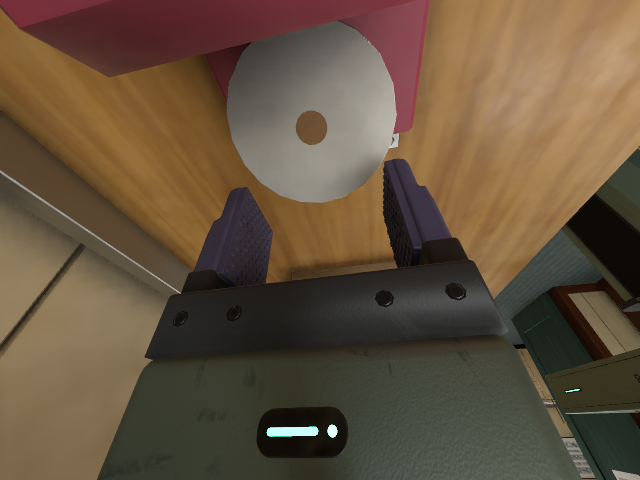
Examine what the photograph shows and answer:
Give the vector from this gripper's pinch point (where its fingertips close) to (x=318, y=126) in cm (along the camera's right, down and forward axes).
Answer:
(-0.1, -3.5, -1.4)

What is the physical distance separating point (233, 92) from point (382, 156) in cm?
7.9

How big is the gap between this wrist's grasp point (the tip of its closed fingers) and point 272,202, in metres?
0.190

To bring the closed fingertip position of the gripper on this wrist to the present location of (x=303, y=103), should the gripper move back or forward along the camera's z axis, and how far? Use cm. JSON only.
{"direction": "back", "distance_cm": 1.9}

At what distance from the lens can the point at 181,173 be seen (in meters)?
0.269

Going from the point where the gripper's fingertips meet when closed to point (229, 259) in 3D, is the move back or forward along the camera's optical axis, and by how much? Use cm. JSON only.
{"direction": "back", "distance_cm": 3.6}

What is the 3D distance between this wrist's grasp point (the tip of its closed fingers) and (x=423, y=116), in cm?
16.9

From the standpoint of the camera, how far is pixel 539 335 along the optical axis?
2.767 metres

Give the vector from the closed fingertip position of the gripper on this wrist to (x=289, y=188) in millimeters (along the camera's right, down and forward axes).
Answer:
(-18, -9, 6)

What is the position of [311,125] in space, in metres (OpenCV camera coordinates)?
(-0.004, -0.057, 0.116)

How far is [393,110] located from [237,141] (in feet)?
0.261

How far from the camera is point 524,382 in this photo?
0.149 ft

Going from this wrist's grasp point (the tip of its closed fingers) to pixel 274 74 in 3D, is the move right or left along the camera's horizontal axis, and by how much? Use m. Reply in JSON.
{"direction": "left", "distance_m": 0.021}

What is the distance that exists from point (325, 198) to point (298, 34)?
0.075m

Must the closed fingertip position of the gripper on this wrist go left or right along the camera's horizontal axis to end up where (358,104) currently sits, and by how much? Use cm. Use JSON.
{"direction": "right", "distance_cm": 1.8}

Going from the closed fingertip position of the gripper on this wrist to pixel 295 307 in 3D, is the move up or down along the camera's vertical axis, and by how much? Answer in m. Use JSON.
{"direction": "down", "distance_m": 0.040}

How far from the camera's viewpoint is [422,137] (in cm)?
24.0

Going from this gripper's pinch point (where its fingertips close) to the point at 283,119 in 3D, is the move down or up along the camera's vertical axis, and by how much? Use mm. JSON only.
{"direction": "up", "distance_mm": 38}

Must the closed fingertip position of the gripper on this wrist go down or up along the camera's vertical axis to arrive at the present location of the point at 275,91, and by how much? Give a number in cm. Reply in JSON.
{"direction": "up", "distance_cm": 4.7}

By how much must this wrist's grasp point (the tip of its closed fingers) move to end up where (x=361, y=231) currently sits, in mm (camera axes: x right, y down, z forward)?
(63, 8, 226)
